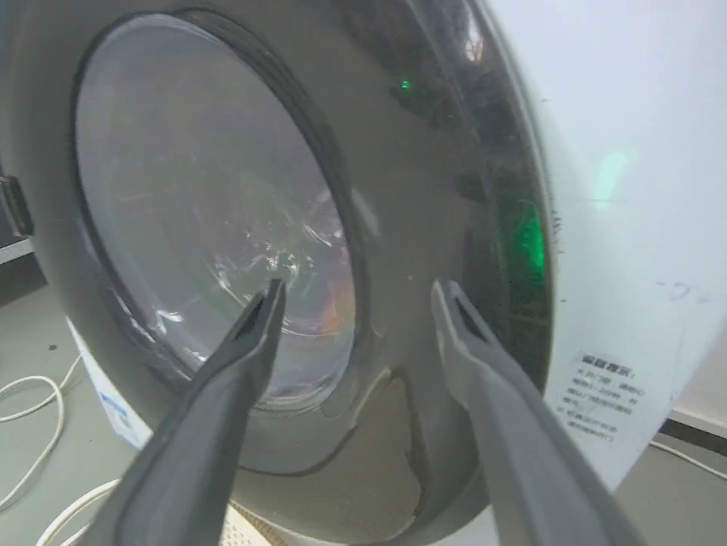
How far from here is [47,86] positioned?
0.27 metres

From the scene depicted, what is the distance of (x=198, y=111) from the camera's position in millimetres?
257

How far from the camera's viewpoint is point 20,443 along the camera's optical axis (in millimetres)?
613

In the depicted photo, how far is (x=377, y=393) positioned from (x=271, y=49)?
7.05 inches

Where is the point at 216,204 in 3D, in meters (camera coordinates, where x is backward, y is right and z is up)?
(-0.305, -0.124, 0.058)

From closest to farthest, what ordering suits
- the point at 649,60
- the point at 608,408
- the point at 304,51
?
1. the point at 649,60
2. the point at 304,51
3. the point at 608,408

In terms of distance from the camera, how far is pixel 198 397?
73 mm

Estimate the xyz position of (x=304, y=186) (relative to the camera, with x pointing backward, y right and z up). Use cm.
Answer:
(-24.3, -4.0, 5.7)

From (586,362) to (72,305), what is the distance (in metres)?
0.46

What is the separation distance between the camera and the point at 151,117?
0.28 meters

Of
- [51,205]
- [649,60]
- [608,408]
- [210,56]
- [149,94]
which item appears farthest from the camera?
[51,205]

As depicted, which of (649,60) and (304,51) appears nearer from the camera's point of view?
(649,60)

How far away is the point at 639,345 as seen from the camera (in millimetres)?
162

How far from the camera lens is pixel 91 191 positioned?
0.33 meters

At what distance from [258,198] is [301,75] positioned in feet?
0.43

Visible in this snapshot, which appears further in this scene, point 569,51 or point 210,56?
point 210,56

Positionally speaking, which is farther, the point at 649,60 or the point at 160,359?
the point at 160,359

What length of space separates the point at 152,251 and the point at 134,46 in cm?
19.0

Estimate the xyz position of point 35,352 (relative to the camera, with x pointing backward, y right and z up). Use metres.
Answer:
(-0.808, -0.761, -0.184)

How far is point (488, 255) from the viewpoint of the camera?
14.1 centimetres

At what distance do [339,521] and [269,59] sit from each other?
0.910 feet

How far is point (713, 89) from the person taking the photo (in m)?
0.12

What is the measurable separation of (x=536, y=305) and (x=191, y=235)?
0.30 metres
